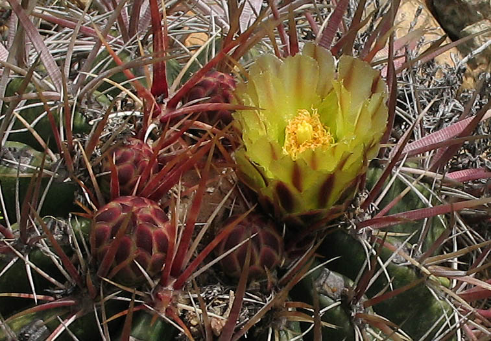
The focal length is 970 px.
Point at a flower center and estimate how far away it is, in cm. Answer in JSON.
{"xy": [305, 134], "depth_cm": 33.7}
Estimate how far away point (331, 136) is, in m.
0.340
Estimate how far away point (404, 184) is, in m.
0.375
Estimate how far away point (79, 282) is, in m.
0.322
